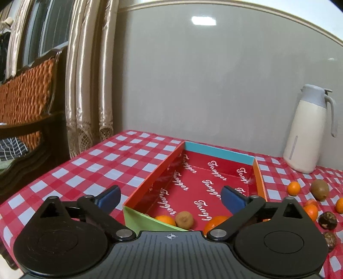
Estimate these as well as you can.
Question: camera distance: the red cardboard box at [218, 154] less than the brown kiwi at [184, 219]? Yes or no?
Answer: no

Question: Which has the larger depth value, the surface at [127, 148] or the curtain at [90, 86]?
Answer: curtain at [90, 86]

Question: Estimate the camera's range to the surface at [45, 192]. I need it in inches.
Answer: 8.5

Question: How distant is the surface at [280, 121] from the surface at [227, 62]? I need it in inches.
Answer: 10.6

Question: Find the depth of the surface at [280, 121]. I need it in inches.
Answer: 17.7

